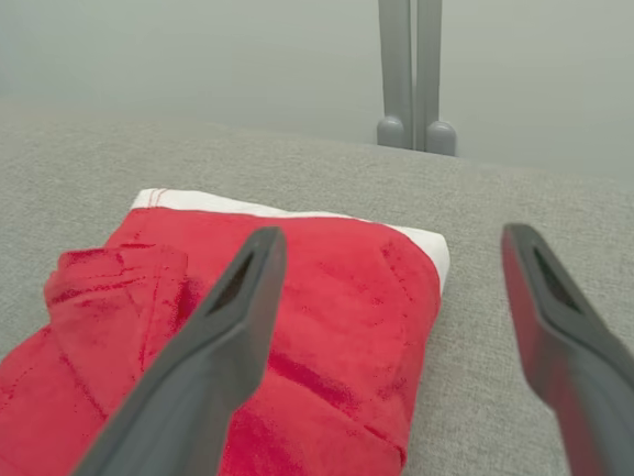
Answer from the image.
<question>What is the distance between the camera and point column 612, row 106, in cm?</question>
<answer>59.2 centimetres</answer>
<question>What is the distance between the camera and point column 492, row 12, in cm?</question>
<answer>58.6 centimetres</answer>
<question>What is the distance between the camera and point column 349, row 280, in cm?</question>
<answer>21.8 centimetres</answer>
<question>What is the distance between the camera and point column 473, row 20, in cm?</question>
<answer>60.2 centimetres</answer>
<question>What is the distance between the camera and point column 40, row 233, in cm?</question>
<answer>35.6 centimetres</answer>
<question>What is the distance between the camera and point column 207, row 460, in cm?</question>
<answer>7.3 centimetres</answer>
